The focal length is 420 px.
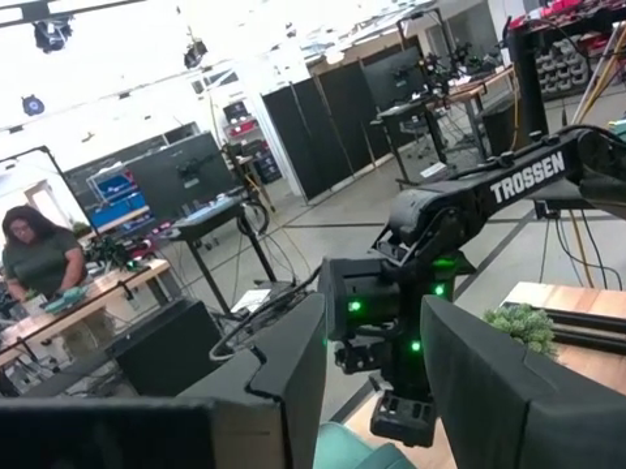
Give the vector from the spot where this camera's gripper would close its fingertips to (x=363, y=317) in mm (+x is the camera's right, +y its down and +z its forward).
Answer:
(28, 53, 261)

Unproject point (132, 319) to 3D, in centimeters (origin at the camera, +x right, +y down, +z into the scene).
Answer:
(-125.2, 59.4, 299.0)

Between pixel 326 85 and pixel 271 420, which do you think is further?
pixel 326 85

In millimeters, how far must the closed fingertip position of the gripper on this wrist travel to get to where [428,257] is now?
276

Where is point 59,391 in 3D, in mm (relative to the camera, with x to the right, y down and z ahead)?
(-1548, 961, 2636)

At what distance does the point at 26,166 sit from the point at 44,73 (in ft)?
4.650

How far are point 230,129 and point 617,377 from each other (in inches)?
196.26

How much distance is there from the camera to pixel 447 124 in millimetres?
5081

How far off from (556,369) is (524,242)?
123.31 inches

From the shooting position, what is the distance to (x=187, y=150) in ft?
10.340

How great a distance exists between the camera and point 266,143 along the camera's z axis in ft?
17.568

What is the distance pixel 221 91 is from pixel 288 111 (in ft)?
2.725

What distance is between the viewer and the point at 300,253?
14.080ft

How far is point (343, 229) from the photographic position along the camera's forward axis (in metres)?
4.410

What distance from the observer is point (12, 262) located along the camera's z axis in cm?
289.5

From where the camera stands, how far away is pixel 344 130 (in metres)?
5.413

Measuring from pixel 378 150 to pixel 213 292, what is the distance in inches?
121.16

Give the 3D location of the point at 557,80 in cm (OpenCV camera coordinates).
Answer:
(234.2, -148.2, 390.3)

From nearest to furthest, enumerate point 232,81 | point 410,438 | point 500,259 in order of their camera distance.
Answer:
point 410,438 < point 500,259 < point 232,81

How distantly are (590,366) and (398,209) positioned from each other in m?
0.526

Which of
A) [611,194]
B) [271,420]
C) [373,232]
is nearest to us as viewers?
[271,420]

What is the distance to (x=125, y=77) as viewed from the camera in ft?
14.757

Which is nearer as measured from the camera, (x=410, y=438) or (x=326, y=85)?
(x=410, y=438)

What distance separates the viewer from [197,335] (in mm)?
2728

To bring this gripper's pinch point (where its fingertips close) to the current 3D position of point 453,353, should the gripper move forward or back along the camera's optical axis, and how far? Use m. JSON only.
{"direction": "back", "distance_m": 0.028}

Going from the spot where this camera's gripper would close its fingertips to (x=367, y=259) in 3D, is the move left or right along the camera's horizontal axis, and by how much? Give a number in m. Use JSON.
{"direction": "right", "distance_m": 0.033}

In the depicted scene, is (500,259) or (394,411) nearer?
(394,411)
